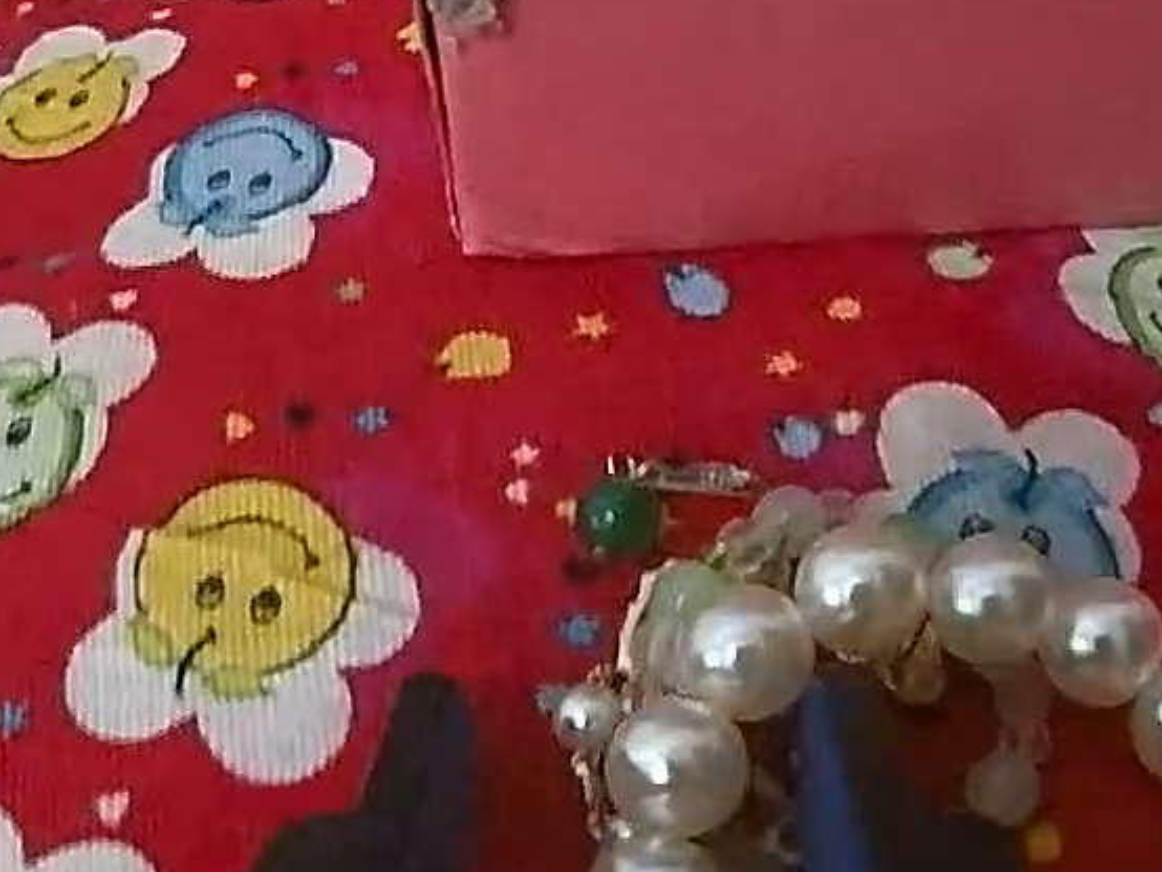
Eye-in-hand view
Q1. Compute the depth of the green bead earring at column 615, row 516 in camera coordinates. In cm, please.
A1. 14.4

